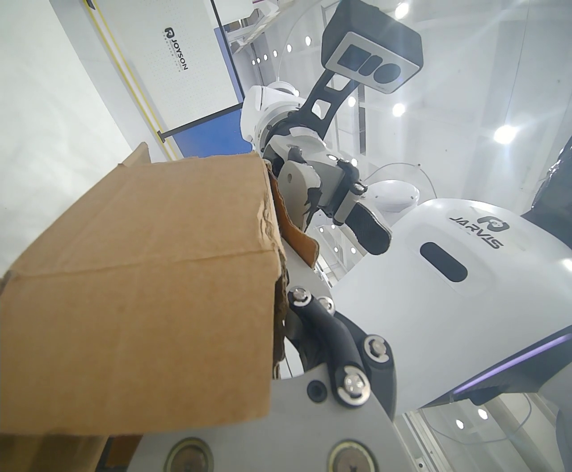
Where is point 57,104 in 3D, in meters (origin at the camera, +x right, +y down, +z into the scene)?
(-0.340, -0.213, 0.304)

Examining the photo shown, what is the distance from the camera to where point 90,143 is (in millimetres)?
363

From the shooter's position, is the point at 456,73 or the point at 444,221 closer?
the point at 444,221

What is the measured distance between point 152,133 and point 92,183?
2774mm

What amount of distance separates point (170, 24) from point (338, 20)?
10.039 ft

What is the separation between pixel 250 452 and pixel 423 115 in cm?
524.1

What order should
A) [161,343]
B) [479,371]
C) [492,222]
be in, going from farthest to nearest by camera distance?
[492,222] > [479,371] > [161,343]

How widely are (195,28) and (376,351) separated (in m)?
3.183

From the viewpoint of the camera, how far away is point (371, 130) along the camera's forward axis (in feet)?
16.250

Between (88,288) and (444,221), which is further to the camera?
(444,221)

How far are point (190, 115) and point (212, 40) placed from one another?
0.819 metres

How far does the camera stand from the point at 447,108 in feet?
11.127

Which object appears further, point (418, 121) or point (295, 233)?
point (418, 121)

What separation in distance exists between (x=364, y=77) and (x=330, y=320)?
173 mm

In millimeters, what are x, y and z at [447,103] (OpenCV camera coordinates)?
(2919, -2292, 3356)

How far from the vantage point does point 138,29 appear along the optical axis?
201.0 centimetres

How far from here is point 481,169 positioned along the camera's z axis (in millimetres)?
3279

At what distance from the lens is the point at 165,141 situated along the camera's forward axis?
2707 millimetres

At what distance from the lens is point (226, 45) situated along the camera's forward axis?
7.497ft

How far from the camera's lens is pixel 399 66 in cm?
14.0

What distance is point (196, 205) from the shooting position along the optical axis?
0.076m

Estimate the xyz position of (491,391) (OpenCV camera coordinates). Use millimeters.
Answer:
(291, 202, 252)

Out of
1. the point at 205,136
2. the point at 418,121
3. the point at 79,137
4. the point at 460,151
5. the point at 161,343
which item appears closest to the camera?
the point at 161,343
